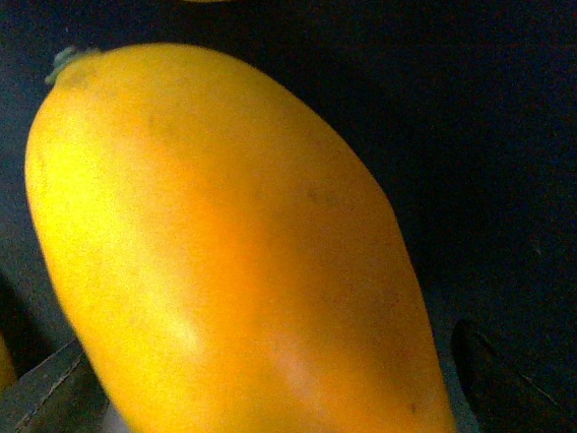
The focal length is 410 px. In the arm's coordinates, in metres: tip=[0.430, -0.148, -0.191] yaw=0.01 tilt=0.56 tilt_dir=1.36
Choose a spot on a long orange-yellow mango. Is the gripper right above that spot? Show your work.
Long orange-yellow mango: pixel (233, 274)
Going straight down, the gripper lands at: (284, 330)
Gap right in the image: about -0.017 m
Gap up in the image: about 0.016 m
Image right, in the arm's axes = (cos(yaw), sin(yaw)) = (cos(0.01), sin(0.01)) = (1.000, 0.010)
Image up, in the arm's axes = (-sin(yaw), cos(yaw)) = (-0.010, 1.000)
Move = gap right * image right + gap up * image up = -0.017 * (1.000, 0.010) + 0.016 * (-0.010, 1.000) = (-0.017, 0.016) m
Goal = tip + move = (0.430, -0.148) + (-0.017, 0.016) = (0.413, -0.132) m
Distance to move = sqrt((-0.017)^2 + 0.016^2) = 0.023 m
Lined up (within 0.02 m)? 0.023 >= 0.02, so no
